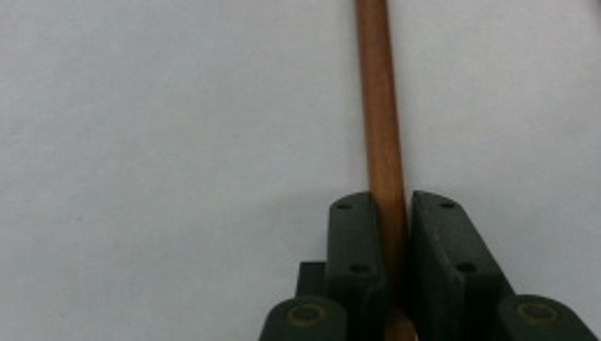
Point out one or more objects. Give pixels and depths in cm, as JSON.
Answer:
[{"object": "slim brown wooden chopstick", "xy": [379, 96], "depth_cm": 10.4}]

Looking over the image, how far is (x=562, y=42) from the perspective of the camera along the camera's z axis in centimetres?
10.3

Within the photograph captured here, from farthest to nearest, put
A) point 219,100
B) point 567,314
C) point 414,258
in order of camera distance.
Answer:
point 219,100 > point 414,258 > point 567,314

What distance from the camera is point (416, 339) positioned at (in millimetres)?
90

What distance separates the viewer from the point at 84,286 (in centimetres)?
11.1

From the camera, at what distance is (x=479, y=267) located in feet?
0.227

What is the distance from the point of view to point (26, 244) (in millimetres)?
112

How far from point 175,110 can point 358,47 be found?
0.133ft

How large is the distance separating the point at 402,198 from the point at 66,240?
0.072 m

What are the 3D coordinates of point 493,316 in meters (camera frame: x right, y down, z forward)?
(0.027, 0.020, 0.067)

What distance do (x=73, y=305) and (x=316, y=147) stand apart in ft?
0.204

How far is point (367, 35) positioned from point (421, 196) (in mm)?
35

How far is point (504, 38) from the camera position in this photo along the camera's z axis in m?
0.103

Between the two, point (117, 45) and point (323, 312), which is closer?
point (323, 312)

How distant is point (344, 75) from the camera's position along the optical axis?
106 mm

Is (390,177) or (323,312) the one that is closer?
(323,312)

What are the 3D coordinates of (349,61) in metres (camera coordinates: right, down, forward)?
(0.011, -0.023, 0.106)

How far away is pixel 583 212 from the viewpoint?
0.336ft
